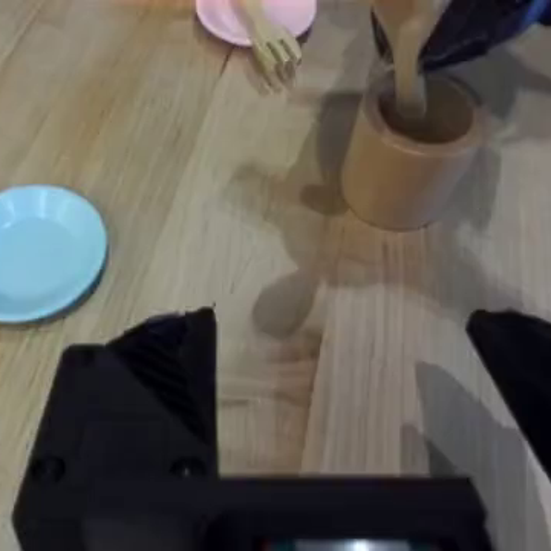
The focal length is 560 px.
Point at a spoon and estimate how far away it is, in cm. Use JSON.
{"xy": [401, 69], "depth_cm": 22.5}
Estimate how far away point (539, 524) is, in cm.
22.4
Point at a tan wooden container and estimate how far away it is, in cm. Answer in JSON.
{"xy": [406, 146], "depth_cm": 24.7}
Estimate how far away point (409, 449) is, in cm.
23.8
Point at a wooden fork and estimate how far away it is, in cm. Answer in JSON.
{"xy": [271, 48], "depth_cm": 34.1}
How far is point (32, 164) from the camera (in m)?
0.32
